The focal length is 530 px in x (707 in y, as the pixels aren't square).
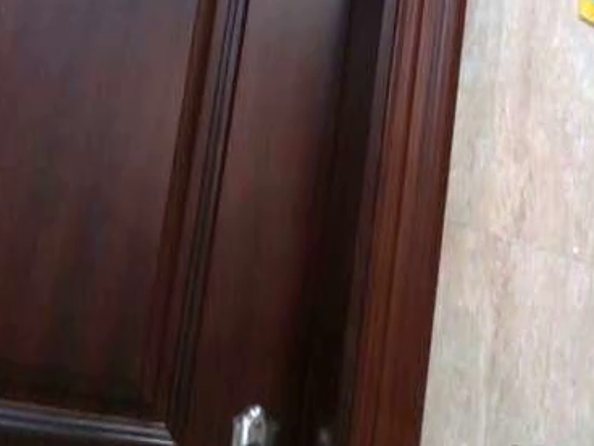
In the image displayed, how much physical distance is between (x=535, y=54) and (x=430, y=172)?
0.591 ft

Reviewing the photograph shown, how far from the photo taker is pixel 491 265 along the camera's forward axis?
0.501 m

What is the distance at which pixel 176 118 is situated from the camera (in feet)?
1.746

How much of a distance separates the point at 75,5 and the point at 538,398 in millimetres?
527

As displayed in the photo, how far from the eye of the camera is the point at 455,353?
0.480 metres

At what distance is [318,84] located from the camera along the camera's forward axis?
573mm

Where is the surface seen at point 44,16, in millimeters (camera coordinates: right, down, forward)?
(-222, -136, 510)

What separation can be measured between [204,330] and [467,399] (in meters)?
0.260

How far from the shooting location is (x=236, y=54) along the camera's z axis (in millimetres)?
554

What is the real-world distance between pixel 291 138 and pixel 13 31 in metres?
0.255

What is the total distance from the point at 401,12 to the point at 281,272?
0.223 metres

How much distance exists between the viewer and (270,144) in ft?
1.815

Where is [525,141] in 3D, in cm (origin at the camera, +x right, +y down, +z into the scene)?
(24.0, -6.4, 52.8)

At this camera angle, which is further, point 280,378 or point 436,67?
point 280,378

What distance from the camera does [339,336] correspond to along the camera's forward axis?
48.9cm

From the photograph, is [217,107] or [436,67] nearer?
[436,67]

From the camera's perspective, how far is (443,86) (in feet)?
1.591

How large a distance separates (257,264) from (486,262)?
0.755 ft

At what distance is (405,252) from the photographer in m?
0.459

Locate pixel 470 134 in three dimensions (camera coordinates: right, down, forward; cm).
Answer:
(17.4, -6.6, 51.0)

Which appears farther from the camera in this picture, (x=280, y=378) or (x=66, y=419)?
(x=280, y=378)
